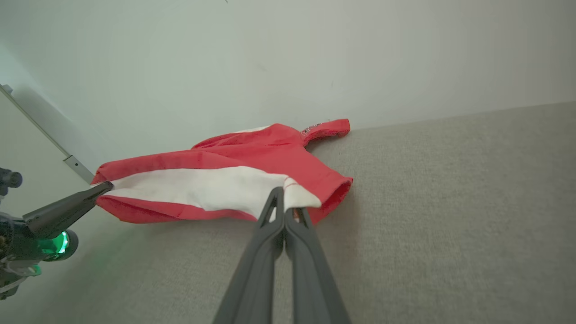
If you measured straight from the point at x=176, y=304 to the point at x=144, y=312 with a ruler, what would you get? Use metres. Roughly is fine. Around 0.04 m, point to point.
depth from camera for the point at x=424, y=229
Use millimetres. I'd say 167 mm.
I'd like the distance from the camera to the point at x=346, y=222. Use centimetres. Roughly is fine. About 19 cm from the camera.
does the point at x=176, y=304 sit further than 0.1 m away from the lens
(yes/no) yes
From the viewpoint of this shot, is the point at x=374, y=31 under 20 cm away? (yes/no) no
